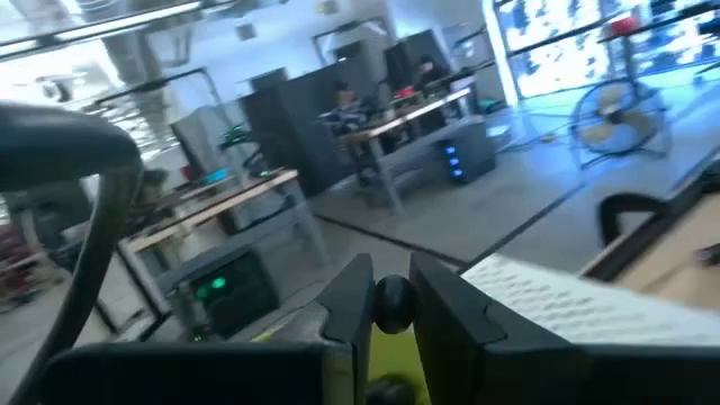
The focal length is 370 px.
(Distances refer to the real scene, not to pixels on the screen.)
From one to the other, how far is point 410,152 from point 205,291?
2.382 meters

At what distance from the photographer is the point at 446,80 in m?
4.140

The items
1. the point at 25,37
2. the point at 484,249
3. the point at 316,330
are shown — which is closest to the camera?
the point at 316,330

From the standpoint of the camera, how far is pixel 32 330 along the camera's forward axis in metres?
4.108

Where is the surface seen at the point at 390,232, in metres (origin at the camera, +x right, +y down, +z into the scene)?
(0.268, 0.244, 3.433)

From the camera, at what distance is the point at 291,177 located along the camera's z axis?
3002 mm

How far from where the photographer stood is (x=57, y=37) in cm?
380.2

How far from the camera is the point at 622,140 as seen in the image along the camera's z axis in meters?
2.879

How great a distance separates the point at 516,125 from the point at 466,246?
258.8 cm

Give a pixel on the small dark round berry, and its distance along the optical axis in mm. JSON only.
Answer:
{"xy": [393, 303], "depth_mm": 92}

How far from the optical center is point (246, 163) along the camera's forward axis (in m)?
3.702

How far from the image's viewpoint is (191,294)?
2716 mm

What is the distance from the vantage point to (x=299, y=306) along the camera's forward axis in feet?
9.164

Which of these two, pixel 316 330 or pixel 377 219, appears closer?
pixel 316 330

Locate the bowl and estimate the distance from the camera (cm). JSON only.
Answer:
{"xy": [396, 377], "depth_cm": 18.0}

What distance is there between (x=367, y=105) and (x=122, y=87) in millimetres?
2753

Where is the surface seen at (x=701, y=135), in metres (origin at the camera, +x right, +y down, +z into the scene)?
(2.617, -0.546, 2.783)

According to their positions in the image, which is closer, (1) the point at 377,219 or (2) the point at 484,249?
(2) the point at 484,249

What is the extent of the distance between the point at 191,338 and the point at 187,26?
3496 mm
